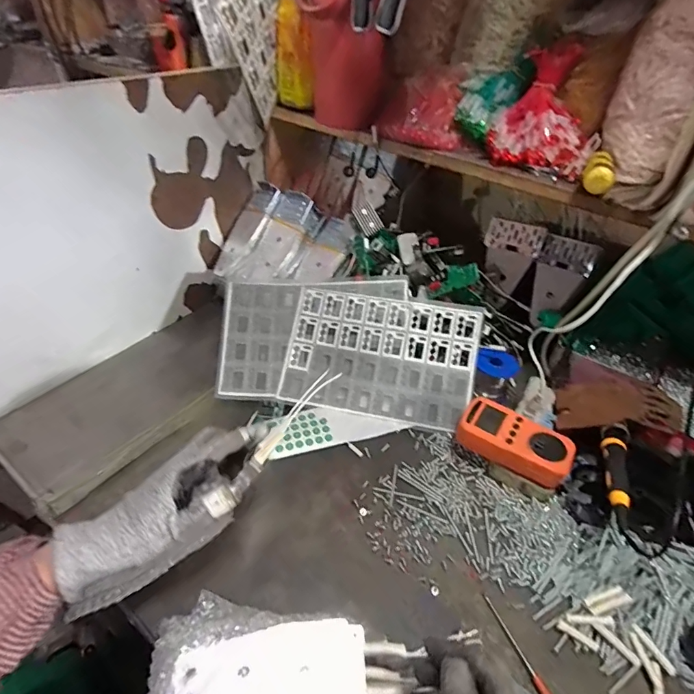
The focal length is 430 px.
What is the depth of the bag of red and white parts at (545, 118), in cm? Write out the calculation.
Edge pixels: (573, 40), (573, 180)
Physical size across the line of sight ≈ 16.0 cm
Size in pixels = 180 − 40 = 140 px
Depth = focal length × physical size ÷ size in pixels = 430 × 16.0 ÷ 140 = 49.1 cm
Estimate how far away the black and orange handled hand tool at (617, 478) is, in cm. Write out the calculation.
Edge pixels: (617, 424), (622, 533)
Physical size across the line of sight ≈ 11.7 cm
Size in pixels = √((622 − 617)² + (533 − 424)²) = 109 px
Depth = focal length × physical size ÷ size in pixels = 430 × 11.7 ÷ 109 = 46.2 cm
